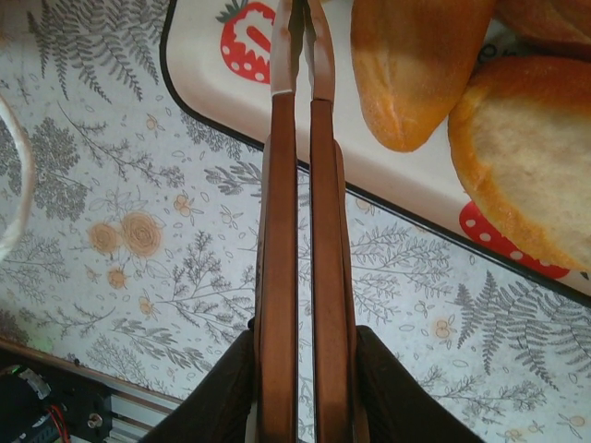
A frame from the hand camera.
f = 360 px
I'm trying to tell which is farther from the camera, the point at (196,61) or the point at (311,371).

The point at (311,371).

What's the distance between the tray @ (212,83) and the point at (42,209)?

21.4 cm.

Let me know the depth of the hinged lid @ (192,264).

Not in the image.

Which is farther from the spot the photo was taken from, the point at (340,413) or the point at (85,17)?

The point at (85,17).

